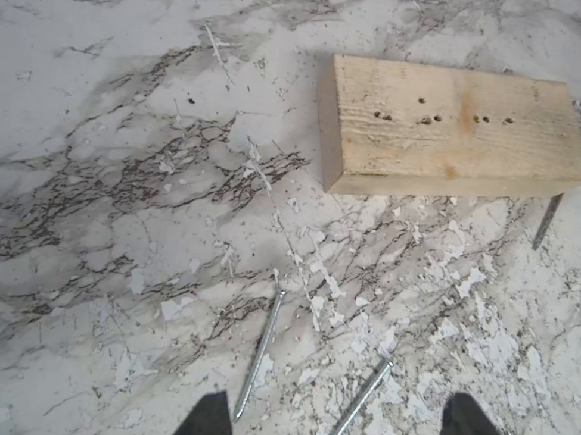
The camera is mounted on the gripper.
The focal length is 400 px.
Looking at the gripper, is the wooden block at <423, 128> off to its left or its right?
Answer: right
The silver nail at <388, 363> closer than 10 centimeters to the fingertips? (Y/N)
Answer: N
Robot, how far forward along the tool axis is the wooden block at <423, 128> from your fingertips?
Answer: 18.9 centimeters.
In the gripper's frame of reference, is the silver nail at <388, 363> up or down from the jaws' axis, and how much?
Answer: Down by 11.8 centimeters.
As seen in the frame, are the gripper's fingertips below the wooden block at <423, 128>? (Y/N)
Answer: Y.
